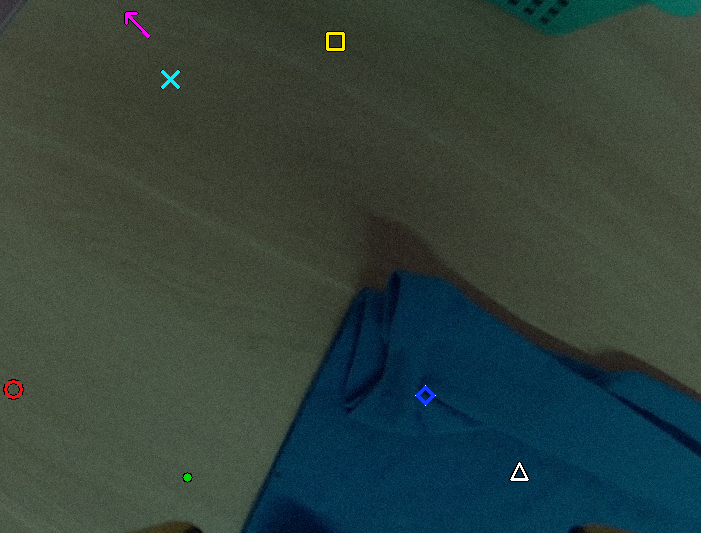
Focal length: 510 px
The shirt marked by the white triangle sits 0.234 m from the camera.
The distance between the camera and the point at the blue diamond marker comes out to 0.222 m.
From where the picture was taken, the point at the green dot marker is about 0.215 m away.
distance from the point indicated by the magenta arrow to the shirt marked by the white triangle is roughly 0.332 m
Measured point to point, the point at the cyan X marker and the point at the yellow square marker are 0.090 m apart.
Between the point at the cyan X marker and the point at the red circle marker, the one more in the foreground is the point at the red circle marker.
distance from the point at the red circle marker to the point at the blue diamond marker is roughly 0.207 m
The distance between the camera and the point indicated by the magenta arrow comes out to 0.244 m.
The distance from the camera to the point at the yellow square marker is 0.256 m.
